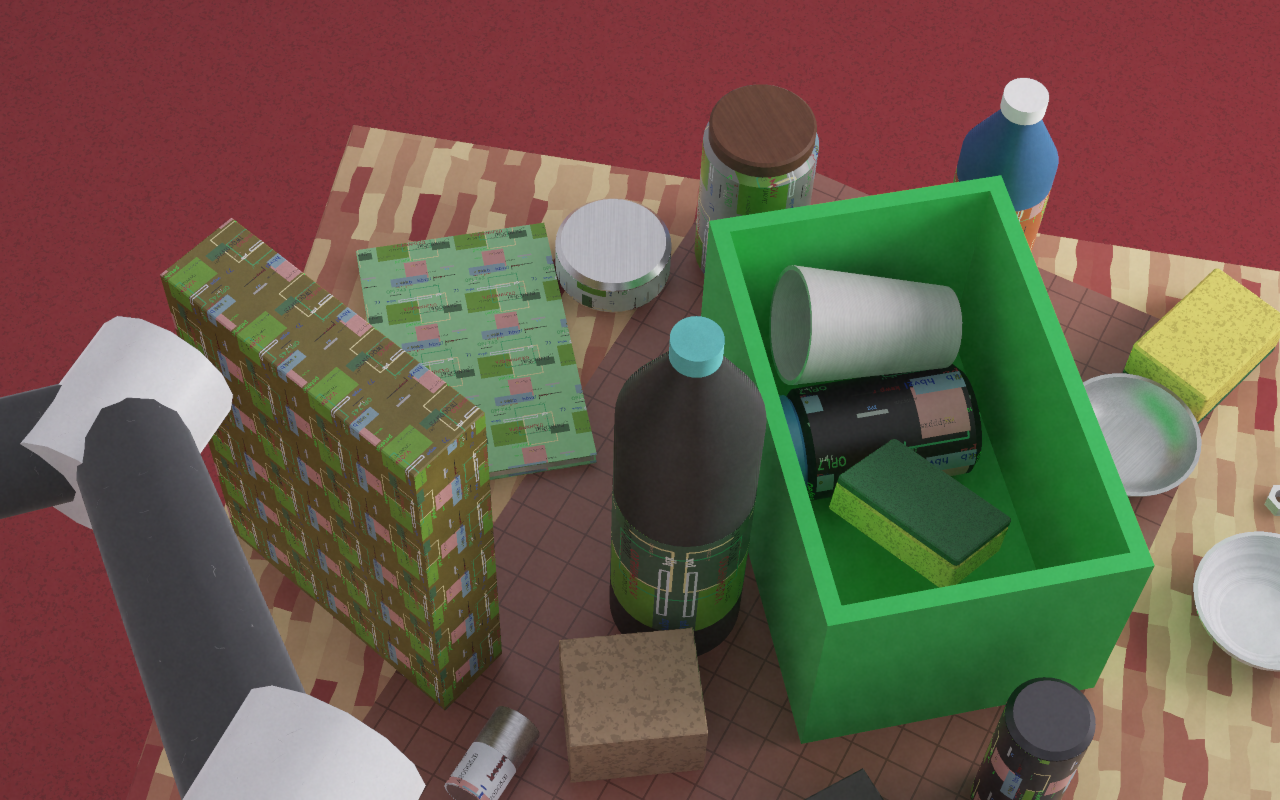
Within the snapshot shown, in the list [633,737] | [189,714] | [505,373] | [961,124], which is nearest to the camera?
[189,714]

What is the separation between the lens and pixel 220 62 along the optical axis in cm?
288.4

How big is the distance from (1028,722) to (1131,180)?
174.3 cm

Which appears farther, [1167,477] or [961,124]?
[961,124]

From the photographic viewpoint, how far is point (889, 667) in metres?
1.258

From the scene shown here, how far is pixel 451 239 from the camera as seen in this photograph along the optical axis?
1.530m

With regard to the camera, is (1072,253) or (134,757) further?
(134,757)

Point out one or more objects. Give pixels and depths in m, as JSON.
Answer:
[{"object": "jar", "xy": [755, 157], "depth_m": 1.399}, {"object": "box", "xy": [632, 705], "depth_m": 1.279}]

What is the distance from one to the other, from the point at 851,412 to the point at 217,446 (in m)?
0.415

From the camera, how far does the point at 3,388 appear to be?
258.3 cm

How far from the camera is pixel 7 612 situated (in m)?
2.415

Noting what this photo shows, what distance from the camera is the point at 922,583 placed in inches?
54.86

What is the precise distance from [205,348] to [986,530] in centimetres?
50.0

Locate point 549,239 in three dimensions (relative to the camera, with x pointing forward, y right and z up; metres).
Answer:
(1.547, -0.068, 0.121)

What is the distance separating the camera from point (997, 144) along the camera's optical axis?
138.7 centimetres

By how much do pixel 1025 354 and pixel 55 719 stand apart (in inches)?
55.50

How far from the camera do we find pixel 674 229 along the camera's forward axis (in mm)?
1555

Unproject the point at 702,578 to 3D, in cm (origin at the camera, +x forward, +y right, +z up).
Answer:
(126.9, 3.9, -11.0)
